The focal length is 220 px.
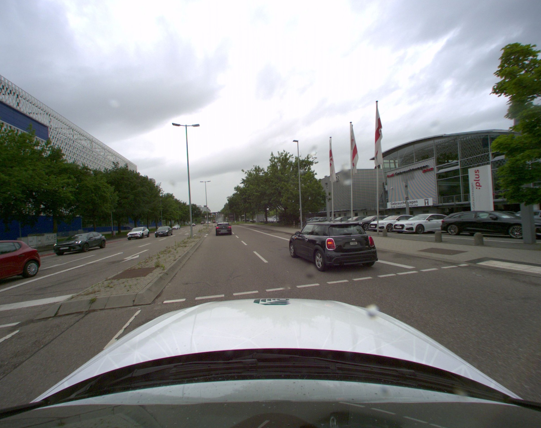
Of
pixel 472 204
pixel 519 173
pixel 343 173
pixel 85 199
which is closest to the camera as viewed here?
pixel 519 173

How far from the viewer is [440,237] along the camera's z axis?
11.9m

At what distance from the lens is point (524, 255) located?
21.3ft

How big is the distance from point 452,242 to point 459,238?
8.15ft

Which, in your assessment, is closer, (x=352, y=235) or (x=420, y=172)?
(x=352, y=235)

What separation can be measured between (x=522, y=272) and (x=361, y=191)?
48.4 meters

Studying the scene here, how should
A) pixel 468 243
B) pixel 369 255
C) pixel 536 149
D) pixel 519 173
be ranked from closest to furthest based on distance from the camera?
pixel 369 255
pixel 536 149
pixel 519 173
pixel 468 243

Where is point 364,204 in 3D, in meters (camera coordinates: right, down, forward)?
(21.25, -2.12, 49.44)

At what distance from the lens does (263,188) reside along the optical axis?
33341 mm

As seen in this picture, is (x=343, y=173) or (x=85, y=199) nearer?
(x=85, y=199)

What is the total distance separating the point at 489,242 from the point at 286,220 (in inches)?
1110

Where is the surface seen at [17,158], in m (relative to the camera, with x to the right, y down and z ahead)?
(-22.81, -4.88, 19.46)

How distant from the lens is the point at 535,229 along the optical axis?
32.9 ft

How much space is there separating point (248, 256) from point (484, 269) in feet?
24.2

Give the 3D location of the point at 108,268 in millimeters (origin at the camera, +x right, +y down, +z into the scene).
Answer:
(-6304, 2107, 8424)

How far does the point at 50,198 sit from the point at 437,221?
40.2 meters

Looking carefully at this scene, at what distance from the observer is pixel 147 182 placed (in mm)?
59598

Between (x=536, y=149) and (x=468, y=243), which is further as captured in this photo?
(x=468, y=243)

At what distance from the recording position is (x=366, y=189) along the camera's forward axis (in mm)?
49599

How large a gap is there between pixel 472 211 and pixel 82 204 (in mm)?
48940

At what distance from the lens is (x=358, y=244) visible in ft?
18.4

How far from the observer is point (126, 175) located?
5102 centimetres

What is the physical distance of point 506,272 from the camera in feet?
17.2
